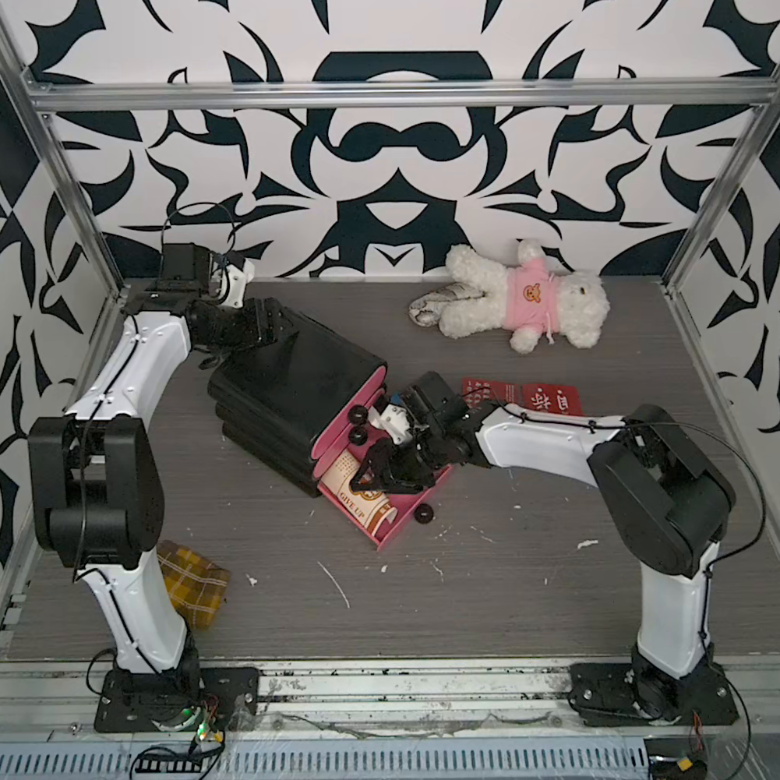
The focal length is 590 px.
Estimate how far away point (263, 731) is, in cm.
73.2
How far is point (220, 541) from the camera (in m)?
0.889
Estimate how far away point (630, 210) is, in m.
1.143
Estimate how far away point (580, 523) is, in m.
0.913
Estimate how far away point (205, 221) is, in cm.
115.0
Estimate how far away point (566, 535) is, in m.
0.893
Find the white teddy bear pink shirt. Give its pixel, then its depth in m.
(537, 298), 1.093 m
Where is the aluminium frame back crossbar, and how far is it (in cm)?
(163, 92), 94.7 cm
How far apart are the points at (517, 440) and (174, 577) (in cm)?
53.3
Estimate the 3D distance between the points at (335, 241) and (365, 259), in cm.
7.9
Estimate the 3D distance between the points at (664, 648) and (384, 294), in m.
0.781
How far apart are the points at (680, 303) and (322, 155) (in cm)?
81.8
